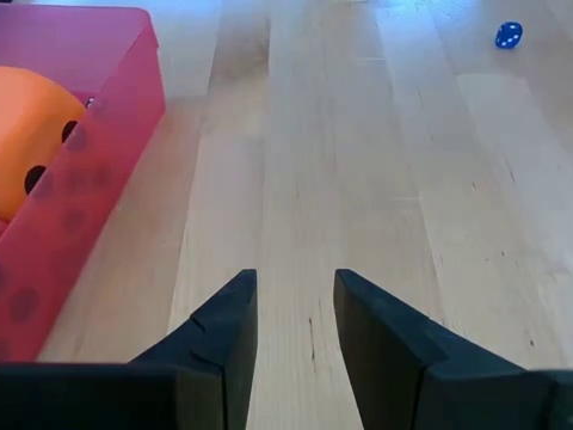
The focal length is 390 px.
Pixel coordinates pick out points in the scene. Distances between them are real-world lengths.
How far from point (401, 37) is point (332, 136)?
13.1 centimetres

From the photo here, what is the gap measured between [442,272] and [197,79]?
231 mm

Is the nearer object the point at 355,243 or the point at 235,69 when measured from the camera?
the point at 355,243

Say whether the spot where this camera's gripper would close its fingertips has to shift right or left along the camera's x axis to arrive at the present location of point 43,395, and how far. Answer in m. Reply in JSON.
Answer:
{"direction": "left", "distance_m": 0.024}

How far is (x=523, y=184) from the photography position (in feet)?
0.797

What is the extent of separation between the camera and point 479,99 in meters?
0.292

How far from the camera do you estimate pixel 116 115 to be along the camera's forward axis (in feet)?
0.706

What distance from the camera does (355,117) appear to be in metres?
0.281

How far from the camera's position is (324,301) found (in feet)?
0.658

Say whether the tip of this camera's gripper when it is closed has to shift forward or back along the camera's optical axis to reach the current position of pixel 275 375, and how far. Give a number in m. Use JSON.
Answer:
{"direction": "forward", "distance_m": 0.072}

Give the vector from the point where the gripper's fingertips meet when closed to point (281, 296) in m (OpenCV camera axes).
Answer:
(-0.004, 0.023, 0.095)

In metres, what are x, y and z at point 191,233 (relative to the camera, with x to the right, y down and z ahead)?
(-0.057, 0.011, 0.228)

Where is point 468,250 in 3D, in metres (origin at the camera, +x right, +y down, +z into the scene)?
(0.099, 0.019, 0.220)

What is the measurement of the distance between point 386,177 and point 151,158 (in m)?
0.158

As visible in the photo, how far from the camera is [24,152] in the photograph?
0.168 metres

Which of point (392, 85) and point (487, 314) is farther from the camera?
point (392, 85)

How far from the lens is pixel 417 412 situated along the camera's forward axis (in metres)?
0.062

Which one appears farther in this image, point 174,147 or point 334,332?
point 174,147

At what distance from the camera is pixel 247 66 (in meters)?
0.318

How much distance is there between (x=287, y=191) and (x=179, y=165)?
0.077 metres

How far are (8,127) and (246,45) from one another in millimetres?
217

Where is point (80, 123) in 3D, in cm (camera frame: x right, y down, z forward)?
(-10.2, -4.5, 18.3)

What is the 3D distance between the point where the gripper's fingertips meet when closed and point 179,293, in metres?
0.115

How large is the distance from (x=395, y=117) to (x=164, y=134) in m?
0.166

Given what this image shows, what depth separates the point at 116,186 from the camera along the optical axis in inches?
9.09
